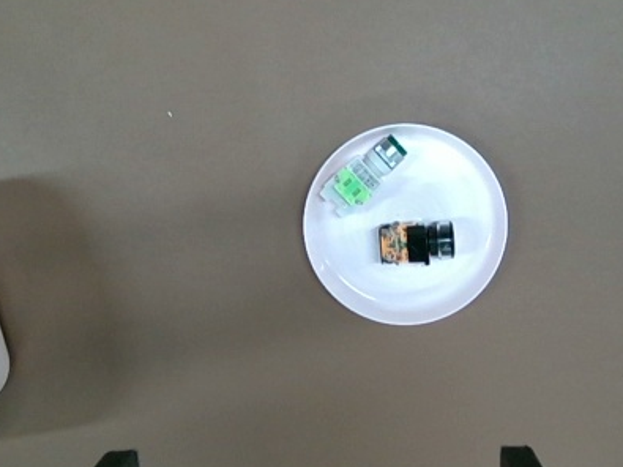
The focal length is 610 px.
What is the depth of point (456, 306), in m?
0.57
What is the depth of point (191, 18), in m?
0.55
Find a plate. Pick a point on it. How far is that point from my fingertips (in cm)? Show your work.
Where the fingertips would meet: at (320, 459), depth ≈ 16.4 cm
Plate: at (442, 183), depth ≈ 55.5 cm
Ahead = object depth - fingertip depth = 55.5 - 16.4 = 39.1 cm
Right of the fingertips ≈ 8.5 cm
Down from the fingertips ≈ -10.9 cm
Total distance = sqrt(ahead^2 + right^2 + down^2) = sqrt(39.1^2 + 8.5^2 + (-10.9)^2) = 41.5 cm
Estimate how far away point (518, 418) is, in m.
0.59
